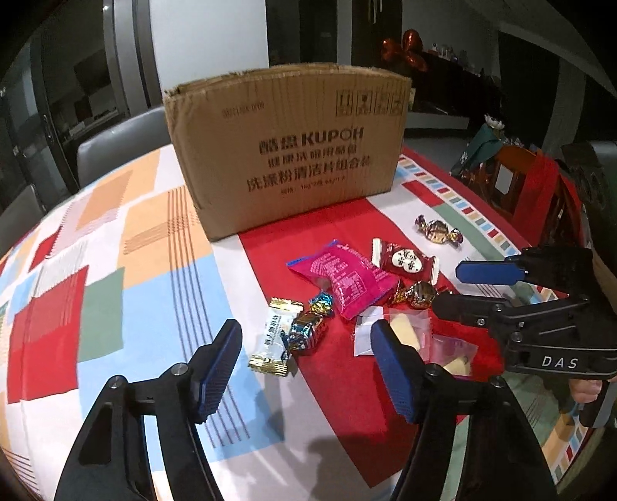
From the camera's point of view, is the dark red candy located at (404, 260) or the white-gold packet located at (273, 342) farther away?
The dark red candy

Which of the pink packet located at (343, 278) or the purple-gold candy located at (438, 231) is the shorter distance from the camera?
The pink packet

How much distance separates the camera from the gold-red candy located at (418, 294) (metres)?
About 0.171 m

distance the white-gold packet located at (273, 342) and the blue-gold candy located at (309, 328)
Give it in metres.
About 0.028 m

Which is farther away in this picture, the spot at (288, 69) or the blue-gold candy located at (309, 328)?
The spot at (288, 69)

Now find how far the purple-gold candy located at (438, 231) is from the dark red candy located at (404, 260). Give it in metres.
About 0.069 m

